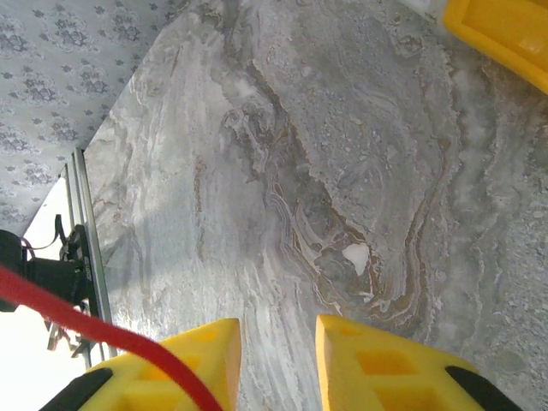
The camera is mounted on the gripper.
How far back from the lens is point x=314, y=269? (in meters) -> 0.247 m
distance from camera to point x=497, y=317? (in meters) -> 0.170 m
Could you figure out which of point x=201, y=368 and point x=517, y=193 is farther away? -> Point x=517, y=193
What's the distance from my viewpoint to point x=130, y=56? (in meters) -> 0.613 m
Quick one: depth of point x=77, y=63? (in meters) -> 0.581 m
